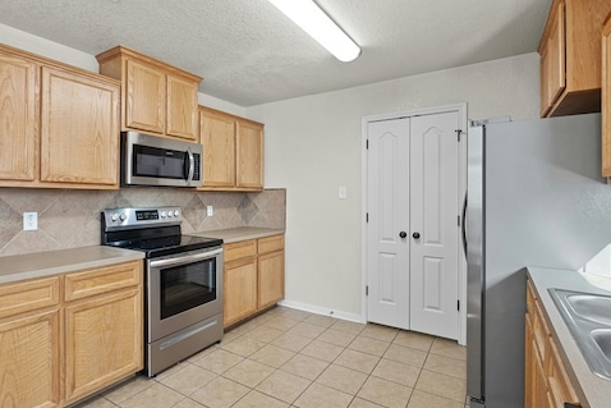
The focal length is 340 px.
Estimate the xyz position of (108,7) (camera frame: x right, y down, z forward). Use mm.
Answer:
(-1167, -1160, 1911)

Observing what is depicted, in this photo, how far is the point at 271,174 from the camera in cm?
414

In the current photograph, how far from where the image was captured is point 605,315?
1.52m

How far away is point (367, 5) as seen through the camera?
2.03 m

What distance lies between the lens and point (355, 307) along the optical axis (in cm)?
362

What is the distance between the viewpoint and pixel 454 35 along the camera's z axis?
245 cm

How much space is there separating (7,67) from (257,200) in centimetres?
274

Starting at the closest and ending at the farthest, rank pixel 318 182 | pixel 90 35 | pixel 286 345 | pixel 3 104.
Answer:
pixel 3 104 < pixel 90 35 < pixel 286 345 < pixel 318 182

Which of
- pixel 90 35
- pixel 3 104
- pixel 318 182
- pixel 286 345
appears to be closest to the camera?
pixel 3 104

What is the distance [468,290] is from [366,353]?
45.2 inches

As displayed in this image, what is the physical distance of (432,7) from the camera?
2.07 metres

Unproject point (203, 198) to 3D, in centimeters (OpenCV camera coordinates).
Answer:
(-113, -6, 371)

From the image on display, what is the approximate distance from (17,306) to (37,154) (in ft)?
2.99

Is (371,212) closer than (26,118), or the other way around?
(26,118)

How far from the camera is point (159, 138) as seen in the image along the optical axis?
2.68m

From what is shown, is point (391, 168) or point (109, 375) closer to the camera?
point (109, 375)

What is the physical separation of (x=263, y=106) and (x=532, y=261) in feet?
10.4

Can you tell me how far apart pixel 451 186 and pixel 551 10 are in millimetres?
1425

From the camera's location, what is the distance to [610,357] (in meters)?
1.26

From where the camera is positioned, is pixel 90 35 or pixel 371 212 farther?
pixel 371 212

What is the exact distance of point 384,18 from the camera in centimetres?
219

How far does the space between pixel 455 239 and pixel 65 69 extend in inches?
129

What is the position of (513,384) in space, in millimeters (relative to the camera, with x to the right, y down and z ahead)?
(1164, 1016, 2066)
